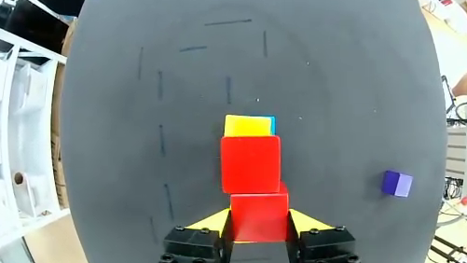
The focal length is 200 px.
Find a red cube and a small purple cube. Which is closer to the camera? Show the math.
Red cube: pixel (251, 159), depth: about 9.7 cm
Small purple cube: pixel (395, 184), depth: about 20.2 cm
Depths: 9.7 < 20.2
Closer: red cube
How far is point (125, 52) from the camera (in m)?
0.21
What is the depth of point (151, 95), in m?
0.21
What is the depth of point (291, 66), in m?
0.22
